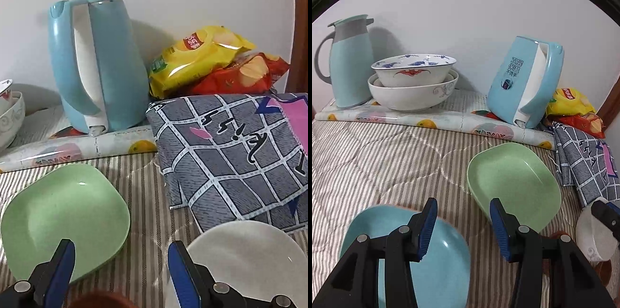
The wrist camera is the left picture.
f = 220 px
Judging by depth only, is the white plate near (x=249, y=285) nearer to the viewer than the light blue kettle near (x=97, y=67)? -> Yes.
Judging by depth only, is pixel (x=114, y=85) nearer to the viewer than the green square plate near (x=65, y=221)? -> No.
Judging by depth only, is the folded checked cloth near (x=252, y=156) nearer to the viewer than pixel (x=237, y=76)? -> Yes.
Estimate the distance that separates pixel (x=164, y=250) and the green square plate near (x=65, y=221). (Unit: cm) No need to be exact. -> It's about 12 cm.
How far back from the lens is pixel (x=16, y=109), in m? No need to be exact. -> Approximately 0.32 m.
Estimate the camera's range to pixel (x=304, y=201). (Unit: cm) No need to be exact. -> Approximately 21 cm.
